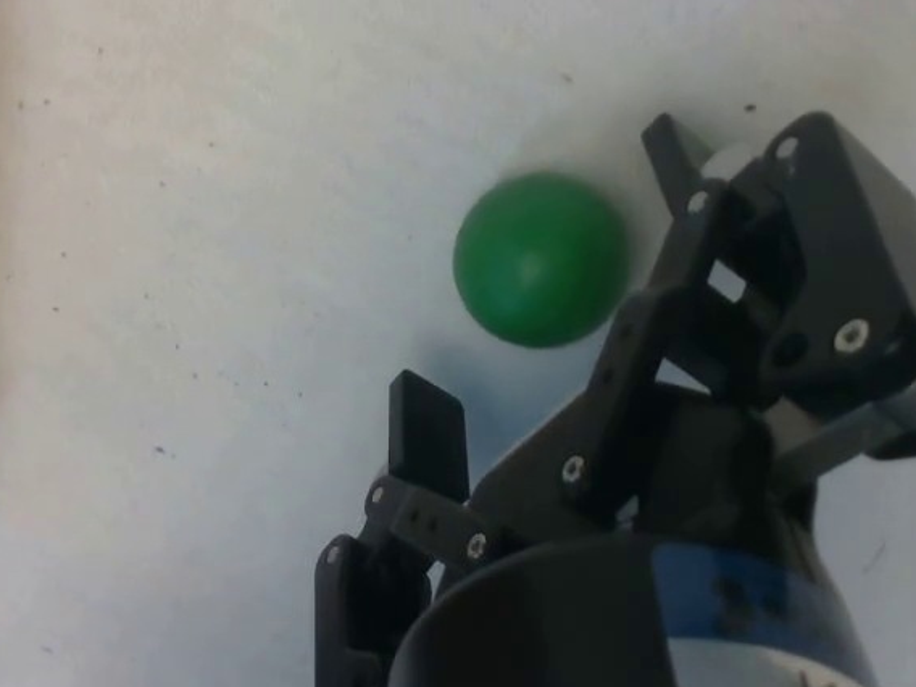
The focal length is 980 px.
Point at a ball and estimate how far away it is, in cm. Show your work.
Location: (541, 260)
Endpoints: (541, 171), (541, 349)
Span in the image = 349 - 171 = 178 px
Physical span ≈ 4.3 cm
Distance = focal length * physical span / span in the image = 980 * 4.3 / 178 = 23.7 cm
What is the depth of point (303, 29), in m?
0.235
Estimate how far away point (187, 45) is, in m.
0.238
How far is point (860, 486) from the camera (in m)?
0.321
